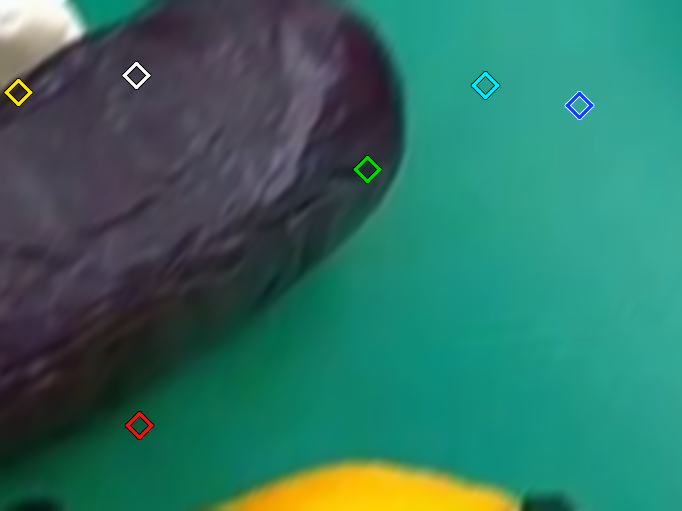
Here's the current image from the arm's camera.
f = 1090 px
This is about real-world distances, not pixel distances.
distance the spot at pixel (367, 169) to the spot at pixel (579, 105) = 62 millimetres.
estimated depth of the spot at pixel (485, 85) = 184 millimetres.
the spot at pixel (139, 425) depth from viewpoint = 144 millimetres.
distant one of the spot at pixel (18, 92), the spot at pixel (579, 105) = The spot at pixel (579, 105).
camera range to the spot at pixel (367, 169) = 136 millimetres.
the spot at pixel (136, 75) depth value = 125 millimetres.
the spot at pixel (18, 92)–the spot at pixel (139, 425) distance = 48 millimetres.
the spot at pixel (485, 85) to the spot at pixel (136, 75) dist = 75 millimetres.
